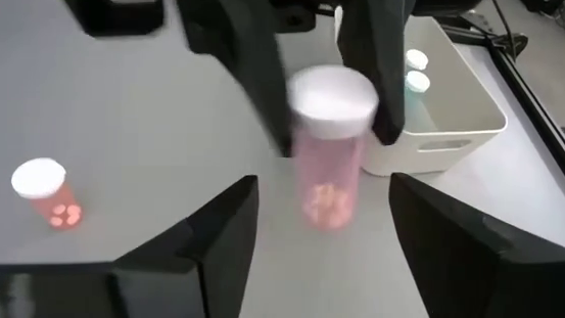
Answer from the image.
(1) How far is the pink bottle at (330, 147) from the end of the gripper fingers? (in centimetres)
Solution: 1.7 centimetres
